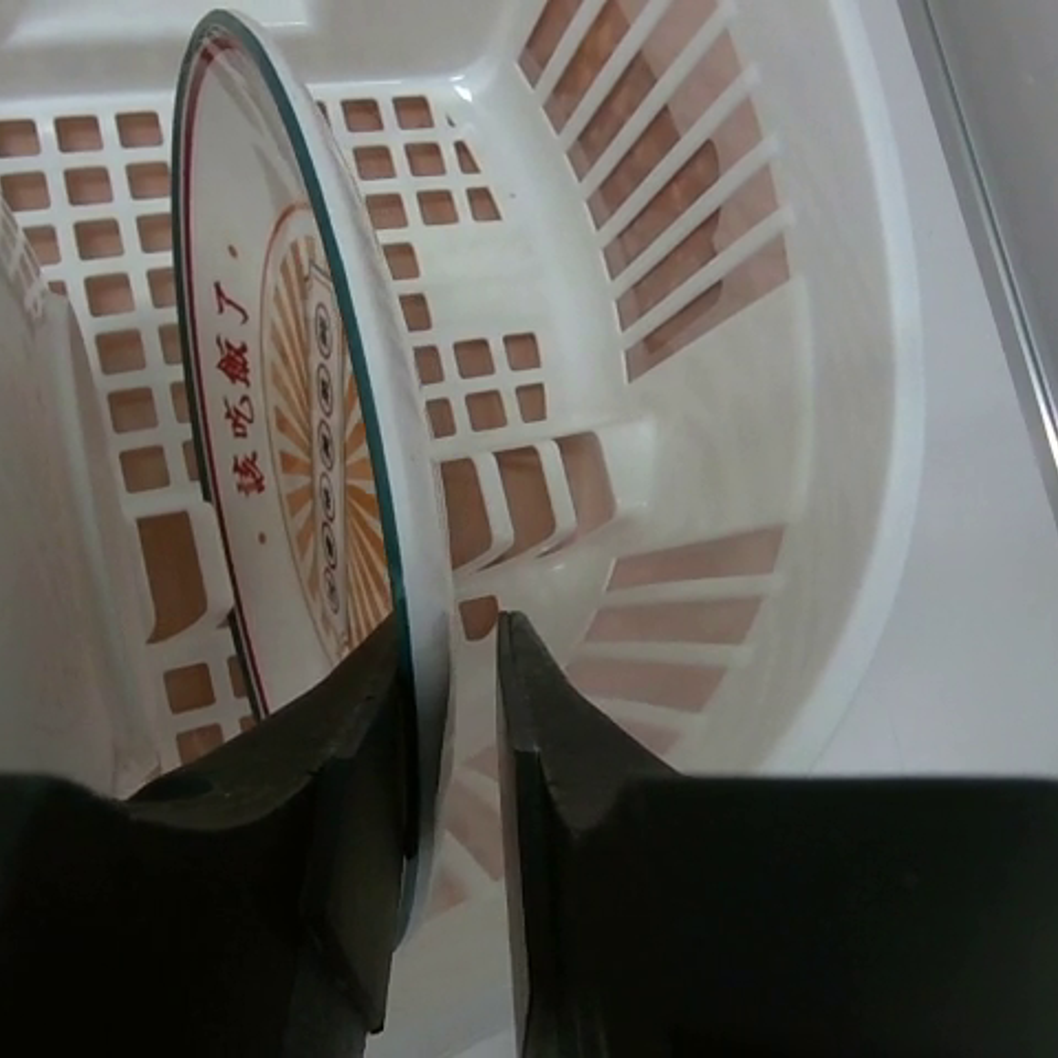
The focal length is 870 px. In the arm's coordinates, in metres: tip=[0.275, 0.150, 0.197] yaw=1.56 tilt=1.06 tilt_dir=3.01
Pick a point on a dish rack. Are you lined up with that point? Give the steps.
Dish rack: at (649, 265)
Going straight down, the gripper lands at: (372, 658)
Error right in the picture ≈ 0.092 m
Error up in the picture ≈ 0.143 m
Picture right, in the arm's axes = (cos(yaw), sin(yaw)) = (cos(1.56), sin(1.56)) = (0.011, 1.000)
Picture up, in the arm's axes = (-sin(yaw), cos(yaw)) = (-1.000, 0.011)
Move = error right · picture right + error up · picture up = 0.092 · (0.011, 1.000) + 0.143 · (-1.000, 0.011) = (-0.142, 0.094) m
Target = tip + move = (0.275, 0.150) + (-0.142, 0.094) = (0.133, 0.244) m
Distance to move = √((-0.142)² + 0.094²) = 0.170 m
Lined up (within 0.02 m)? 0.170 ≥ 0.02, so no
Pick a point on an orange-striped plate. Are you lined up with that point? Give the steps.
Orange-striped plate: at (298, 422)
Going straight down, the gripper lands at: (372, 658)
Error right in the picture ≈ -0.029 m
Error up in the picture ≈ 0.056 m
Picture right, in the arm's axes = (cos(yaw), sin(yaw)) = (cos(1.56), sin(1.56)) = (0.011, 1.000)
Picture up, in the arm's axes = (-sin(yaw), cos(yaw)) = (-1.000, 0.011)
Move = error right · picture right + error up · picture up = -0.029 · (0.011, 1.000) + 0.056 · (-1.000, 0.011) = (-0.056, -0.028) m
Target = tip + move = (0.275, 0.150) + (-0.056, -0.028) = (0.219, 0.122) m
Distance to move = √((-0.056)² + (-0.028)²) = 0.063 m
Lined up (within 0.02 m)? 0.063 ≥ 0.02, so no
